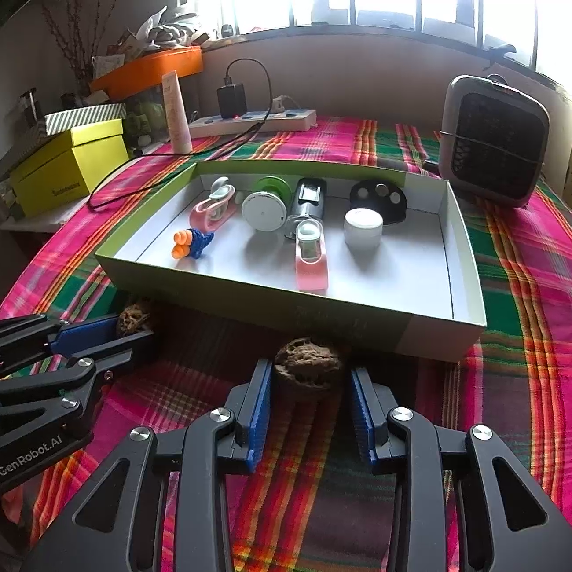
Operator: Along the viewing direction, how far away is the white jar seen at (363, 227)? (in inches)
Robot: Approx. 6.8 inches.
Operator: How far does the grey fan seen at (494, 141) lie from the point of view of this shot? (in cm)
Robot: Approx. 18.5 centimetres.
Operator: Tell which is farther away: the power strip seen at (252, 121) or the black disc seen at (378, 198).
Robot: The power strip.
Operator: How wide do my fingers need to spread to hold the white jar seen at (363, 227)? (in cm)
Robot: Approx. 2.6 centimetres.
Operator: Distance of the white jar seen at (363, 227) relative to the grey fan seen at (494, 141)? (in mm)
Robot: Approx. 180 millimetres.
